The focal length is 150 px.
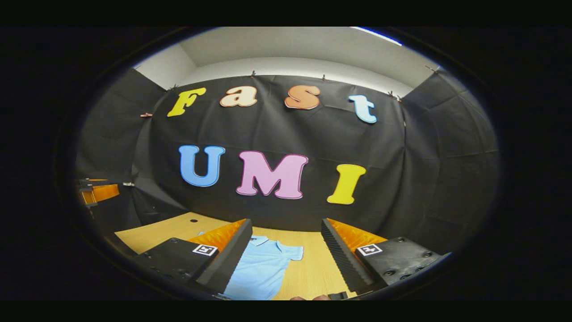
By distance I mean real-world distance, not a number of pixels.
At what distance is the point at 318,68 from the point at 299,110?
3.508 ft

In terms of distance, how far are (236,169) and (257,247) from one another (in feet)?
1.763

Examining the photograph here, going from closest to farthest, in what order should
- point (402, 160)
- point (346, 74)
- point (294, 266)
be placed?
point (294, 266)
point (402, 160)
point (346, 74)

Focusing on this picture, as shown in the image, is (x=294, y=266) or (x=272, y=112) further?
(x=272, y=112)

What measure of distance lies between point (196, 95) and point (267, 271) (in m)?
1.242

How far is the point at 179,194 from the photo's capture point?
2.390ft

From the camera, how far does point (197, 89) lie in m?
0.735

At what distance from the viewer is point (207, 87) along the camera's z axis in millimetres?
766

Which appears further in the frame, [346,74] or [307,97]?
[346,74]

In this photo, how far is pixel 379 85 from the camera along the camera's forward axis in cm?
123.5

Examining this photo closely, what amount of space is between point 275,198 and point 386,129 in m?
0.873

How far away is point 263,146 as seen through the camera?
0.803 meters

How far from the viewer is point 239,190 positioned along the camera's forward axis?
822mm

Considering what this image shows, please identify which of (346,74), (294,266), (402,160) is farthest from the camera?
(346,74)

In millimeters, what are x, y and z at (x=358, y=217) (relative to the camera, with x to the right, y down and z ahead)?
(474, 399, 806)

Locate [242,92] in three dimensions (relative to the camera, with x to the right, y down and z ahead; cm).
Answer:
(-29.4, -53.9, 80.5)

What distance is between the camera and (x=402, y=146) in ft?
2.377

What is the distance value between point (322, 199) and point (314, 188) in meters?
0.100

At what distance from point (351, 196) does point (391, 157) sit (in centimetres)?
39.4

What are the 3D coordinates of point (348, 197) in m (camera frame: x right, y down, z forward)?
(0.376, 0.224, 0.795)

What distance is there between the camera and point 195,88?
2.388 ft

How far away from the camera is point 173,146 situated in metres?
0.687

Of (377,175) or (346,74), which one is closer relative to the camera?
(377,175)
